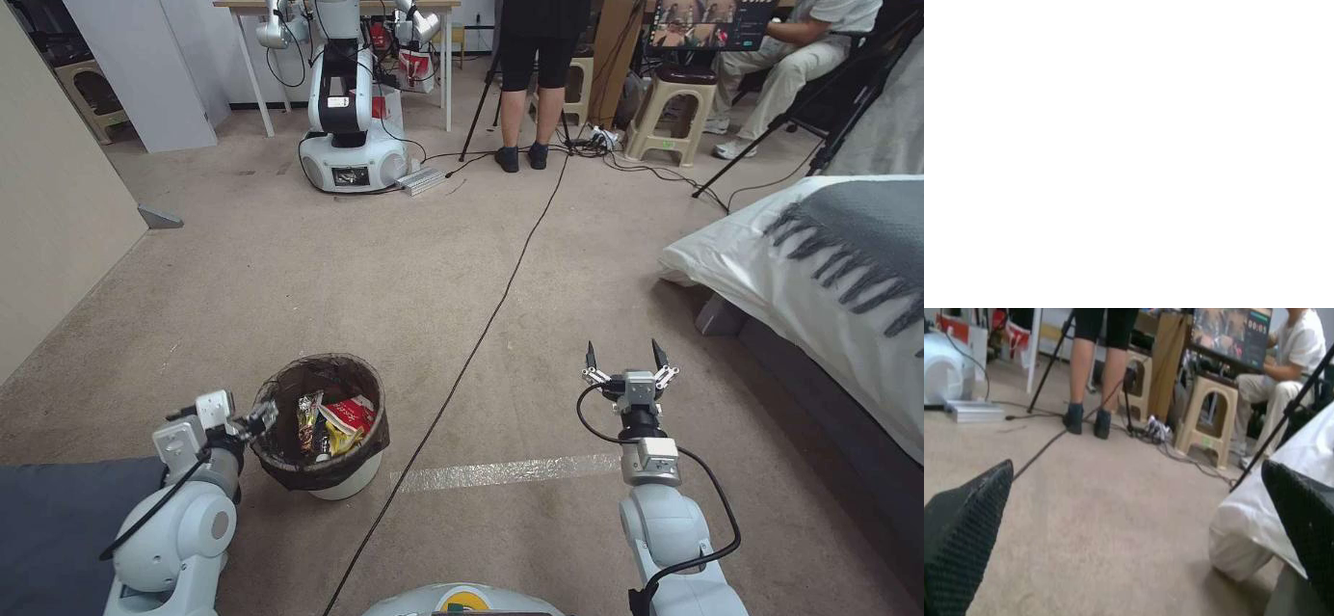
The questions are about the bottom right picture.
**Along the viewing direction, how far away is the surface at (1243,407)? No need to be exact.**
2.8 metres

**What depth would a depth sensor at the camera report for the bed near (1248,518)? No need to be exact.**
0.7 metres

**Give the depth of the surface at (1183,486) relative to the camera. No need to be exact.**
1.5 metres

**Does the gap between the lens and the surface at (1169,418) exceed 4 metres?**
No

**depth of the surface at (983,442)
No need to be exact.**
1.1 metres

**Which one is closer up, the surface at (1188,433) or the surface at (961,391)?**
The surface at (961,391)

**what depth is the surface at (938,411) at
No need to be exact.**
1.2 metres

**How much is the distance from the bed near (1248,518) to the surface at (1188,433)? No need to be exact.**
1.4 metres

